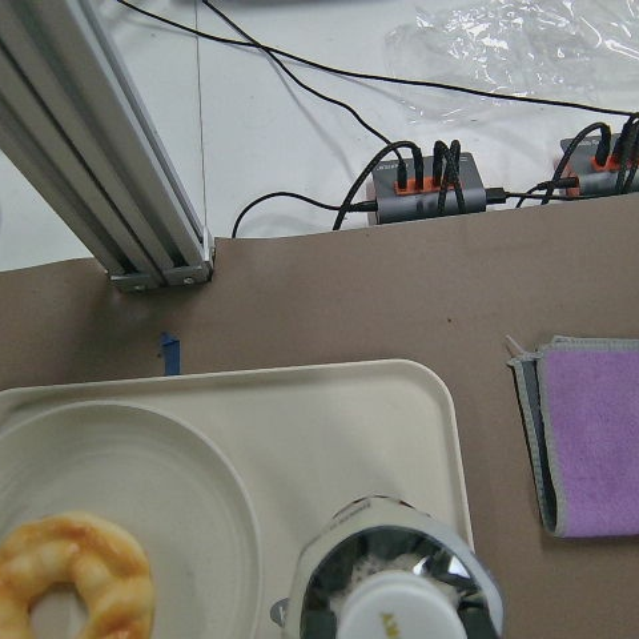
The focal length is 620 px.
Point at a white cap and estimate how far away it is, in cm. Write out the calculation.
Location: (396, 605)
Endpoints: (344, 605), (451, 605)
Span in pixels = 451 - 344 = 107 px
Real span ≈ 2.7 cm
Distance from the camera = focal length · real span / span in pixels = 620 · 2.7 / 107 = 15.6 cm
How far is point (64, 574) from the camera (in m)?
0.333
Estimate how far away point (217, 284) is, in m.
0.425
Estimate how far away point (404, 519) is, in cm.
18.7
